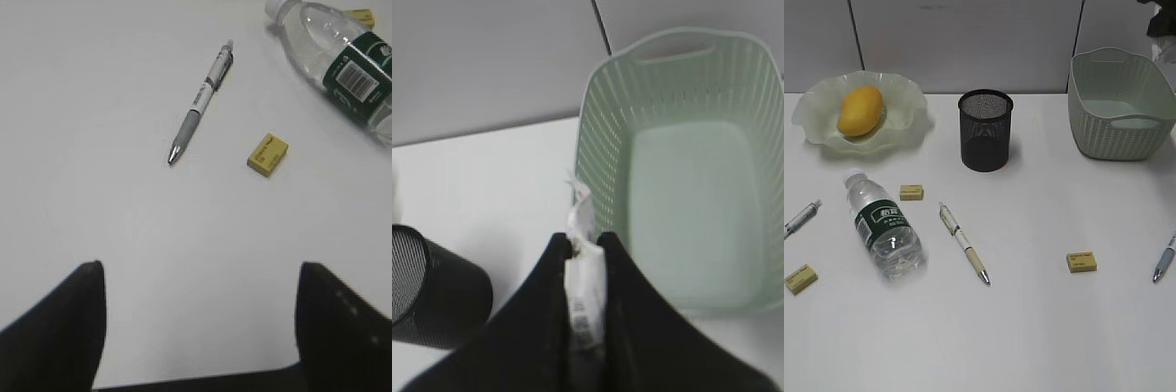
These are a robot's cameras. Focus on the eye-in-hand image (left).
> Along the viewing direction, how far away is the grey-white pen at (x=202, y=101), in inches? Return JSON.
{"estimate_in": 15.5}
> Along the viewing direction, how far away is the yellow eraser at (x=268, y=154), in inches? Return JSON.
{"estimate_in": 14.5}
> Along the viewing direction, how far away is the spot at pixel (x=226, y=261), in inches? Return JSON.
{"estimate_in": 13.4}
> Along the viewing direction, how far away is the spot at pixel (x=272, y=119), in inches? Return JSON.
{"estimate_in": 15.6}
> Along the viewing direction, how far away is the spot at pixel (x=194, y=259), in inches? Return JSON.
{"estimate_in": 13.4}
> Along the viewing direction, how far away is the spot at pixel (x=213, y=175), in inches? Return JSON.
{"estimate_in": 14.6}
